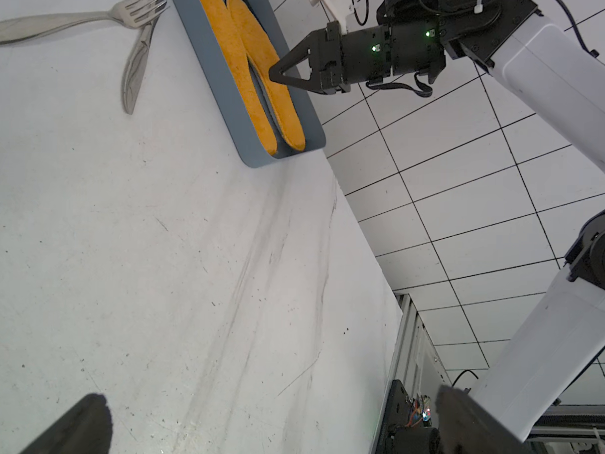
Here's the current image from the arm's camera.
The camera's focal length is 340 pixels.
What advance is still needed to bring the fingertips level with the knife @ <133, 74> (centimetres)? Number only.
29.8
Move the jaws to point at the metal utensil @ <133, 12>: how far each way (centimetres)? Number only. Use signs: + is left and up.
13.9, 10.7
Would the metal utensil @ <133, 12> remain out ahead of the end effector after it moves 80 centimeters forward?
no
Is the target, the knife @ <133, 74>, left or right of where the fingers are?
left
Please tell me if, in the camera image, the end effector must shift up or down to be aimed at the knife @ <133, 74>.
up
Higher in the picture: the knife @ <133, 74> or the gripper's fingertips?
the knife @ <133, 74>
